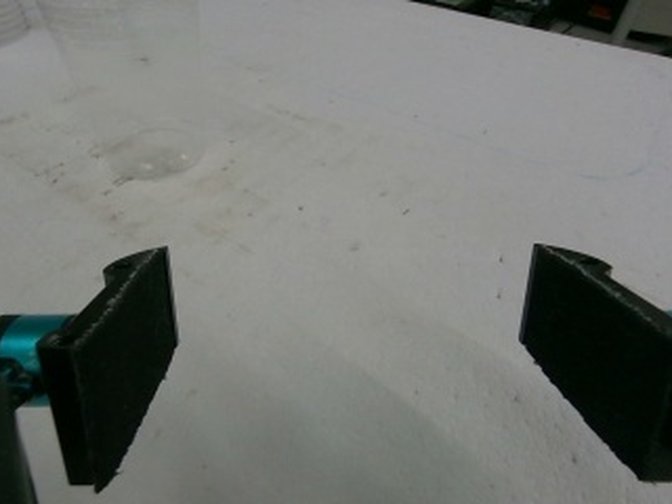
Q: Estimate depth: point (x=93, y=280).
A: 0.154 m
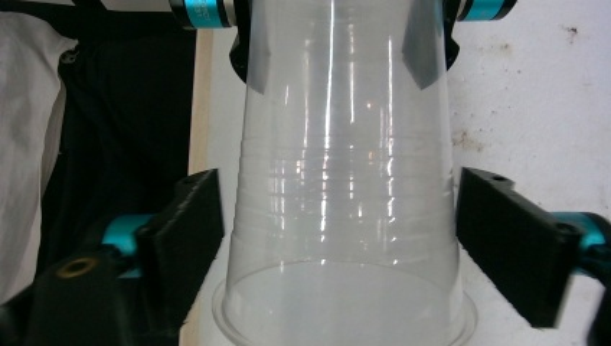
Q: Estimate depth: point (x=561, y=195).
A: 0.199 m
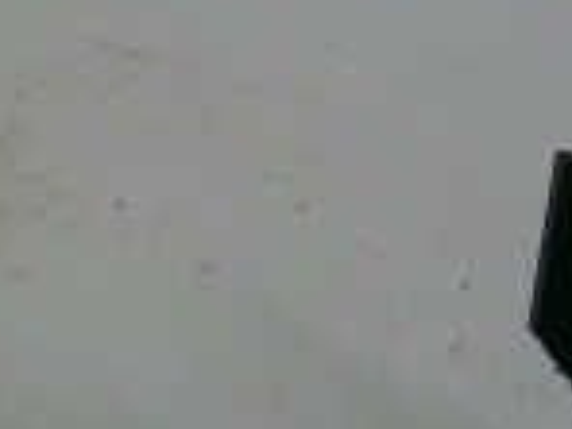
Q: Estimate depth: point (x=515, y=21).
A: 0.293 m
